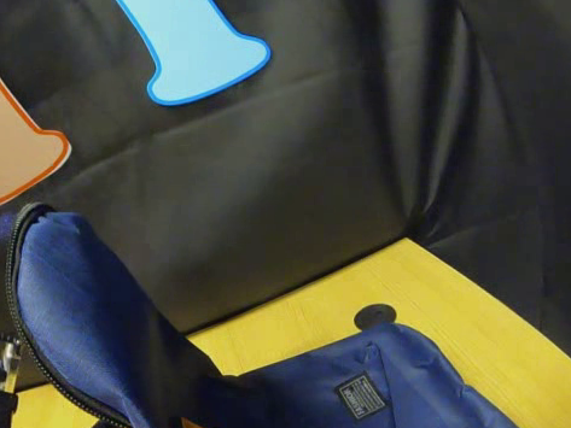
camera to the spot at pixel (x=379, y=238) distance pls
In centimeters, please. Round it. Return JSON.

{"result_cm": 63}

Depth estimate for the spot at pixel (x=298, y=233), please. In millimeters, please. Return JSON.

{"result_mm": 562}

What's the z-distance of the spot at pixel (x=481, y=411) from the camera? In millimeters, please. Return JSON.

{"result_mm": 242}

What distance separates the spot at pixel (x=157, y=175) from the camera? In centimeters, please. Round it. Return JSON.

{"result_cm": 45}

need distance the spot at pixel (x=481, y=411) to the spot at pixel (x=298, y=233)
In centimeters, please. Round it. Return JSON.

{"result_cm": 38}

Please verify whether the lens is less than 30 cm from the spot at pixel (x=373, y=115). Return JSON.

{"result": false}

